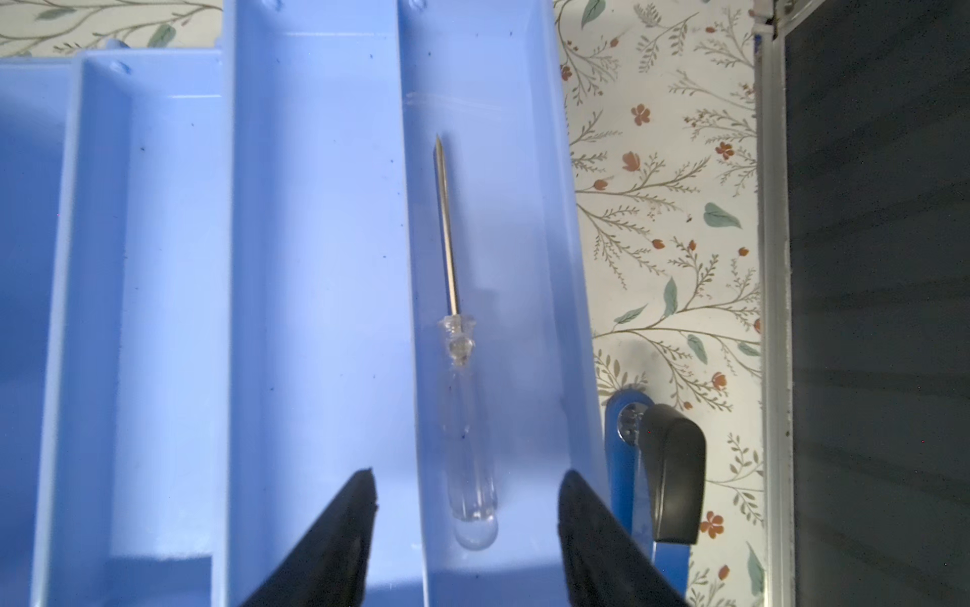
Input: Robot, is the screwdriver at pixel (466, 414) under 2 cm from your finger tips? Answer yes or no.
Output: no
